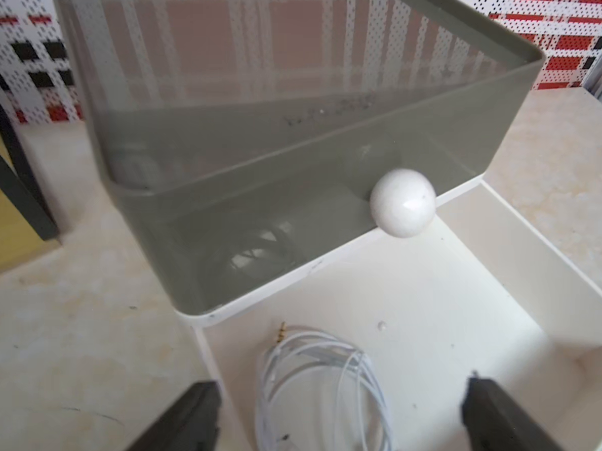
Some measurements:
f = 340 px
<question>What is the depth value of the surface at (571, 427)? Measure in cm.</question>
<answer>17.3 centimetres</answer>
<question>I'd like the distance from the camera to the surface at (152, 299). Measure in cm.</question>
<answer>31.6 centimetres</answer>
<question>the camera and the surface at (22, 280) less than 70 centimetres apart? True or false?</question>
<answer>True</answer>
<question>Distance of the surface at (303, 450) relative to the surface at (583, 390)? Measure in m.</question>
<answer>0.173 metres</answer>
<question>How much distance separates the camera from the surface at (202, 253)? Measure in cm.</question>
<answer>12.4 centimetres</answer>
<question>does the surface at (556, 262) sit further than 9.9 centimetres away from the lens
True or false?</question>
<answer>True</answer>
